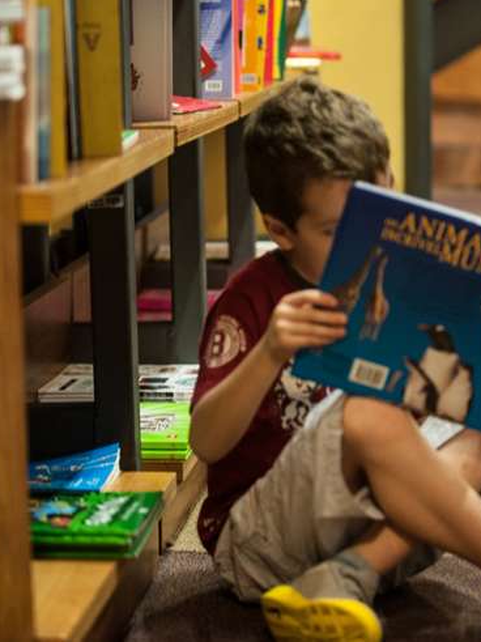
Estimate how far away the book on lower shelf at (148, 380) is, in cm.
367.9
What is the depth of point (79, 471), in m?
3.23
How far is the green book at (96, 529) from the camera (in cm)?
301.8
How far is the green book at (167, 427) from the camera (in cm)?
347.7
